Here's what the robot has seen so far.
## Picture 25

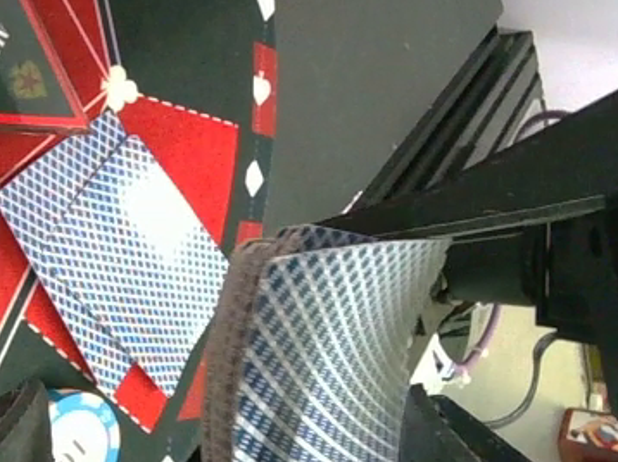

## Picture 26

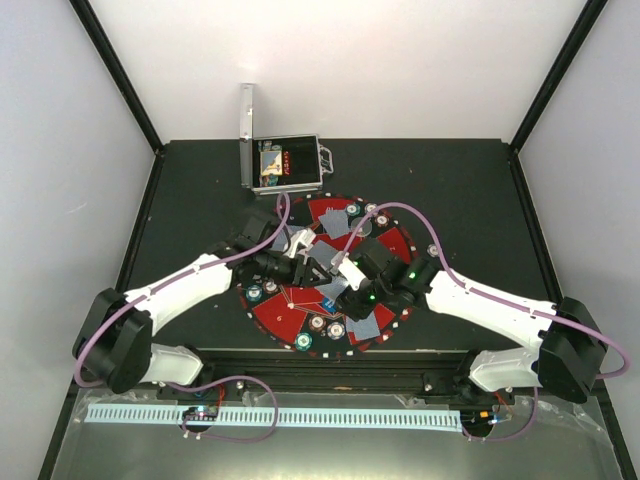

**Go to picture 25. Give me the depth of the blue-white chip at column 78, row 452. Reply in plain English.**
The blue-white chip at column 78, row 452 sits about 21.7 cm away.

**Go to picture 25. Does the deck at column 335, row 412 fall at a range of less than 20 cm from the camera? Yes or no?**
yes

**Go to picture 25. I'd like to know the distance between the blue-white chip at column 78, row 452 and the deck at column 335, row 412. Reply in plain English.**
I get 13.8 cm.

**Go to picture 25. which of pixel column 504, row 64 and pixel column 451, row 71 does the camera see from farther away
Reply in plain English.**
Pixel column 504, row 64 is the more distant one.

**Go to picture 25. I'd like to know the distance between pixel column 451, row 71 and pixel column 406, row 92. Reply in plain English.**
Estimated: 8.4 cm.

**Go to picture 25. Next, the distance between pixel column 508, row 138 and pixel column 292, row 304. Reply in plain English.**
They're about 55.8 cm apart.

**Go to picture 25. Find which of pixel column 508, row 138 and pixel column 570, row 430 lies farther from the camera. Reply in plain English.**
It would be pixel column 570, row 430.

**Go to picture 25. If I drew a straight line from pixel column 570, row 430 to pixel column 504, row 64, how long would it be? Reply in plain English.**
It comes to 41.3 cm.

